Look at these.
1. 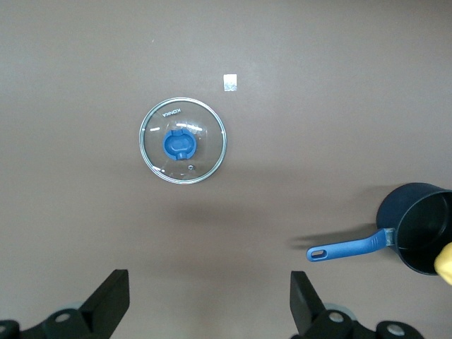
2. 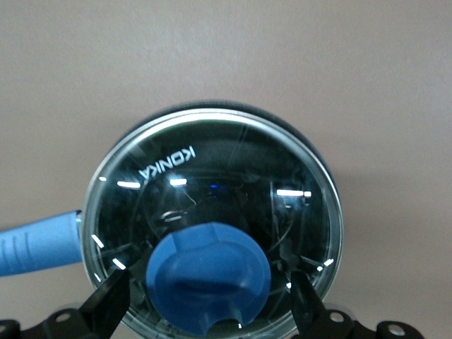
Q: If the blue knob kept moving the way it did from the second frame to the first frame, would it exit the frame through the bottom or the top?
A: The top.
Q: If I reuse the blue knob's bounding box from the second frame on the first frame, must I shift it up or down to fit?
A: Up.
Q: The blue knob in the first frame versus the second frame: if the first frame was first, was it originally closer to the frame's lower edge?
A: No.
